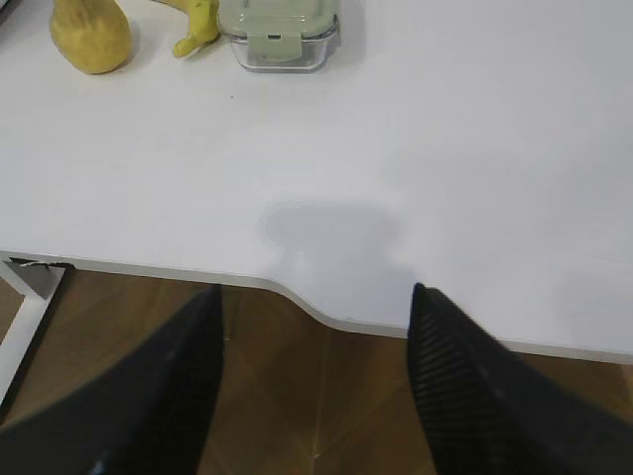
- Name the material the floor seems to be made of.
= Wood or wood-look planks
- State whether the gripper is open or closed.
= The gripper is open.
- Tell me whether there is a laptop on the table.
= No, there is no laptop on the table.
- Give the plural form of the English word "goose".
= Geese
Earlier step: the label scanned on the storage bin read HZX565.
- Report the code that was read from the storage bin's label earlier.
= The storage bin's label read HZX565.
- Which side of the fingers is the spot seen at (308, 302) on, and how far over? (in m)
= left: 0.001
